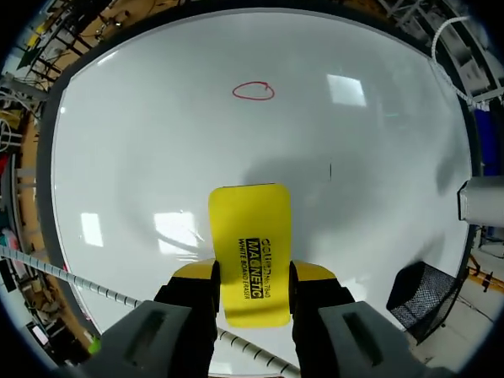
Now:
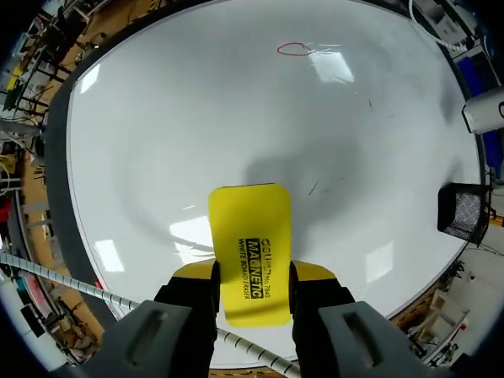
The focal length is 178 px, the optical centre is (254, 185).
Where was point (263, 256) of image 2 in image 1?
moved
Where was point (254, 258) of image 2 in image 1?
moved
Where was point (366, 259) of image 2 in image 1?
hidden
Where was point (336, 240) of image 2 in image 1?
hidden
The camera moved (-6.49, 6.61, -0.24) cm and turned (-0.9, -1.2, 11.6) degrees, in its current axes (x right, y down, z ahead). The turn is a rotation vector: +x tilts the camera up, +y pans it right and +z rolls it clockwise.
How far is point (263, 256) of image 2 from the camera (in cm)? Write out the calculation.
Match in image 1: it moved, so can't triangulate
Depth by eye ≈ 9.5 cm
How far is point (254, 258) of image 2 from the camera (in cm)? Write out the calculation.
Match in image 1: it moved, so can't triangulate
Depth by eye ≈ 9.5 cm
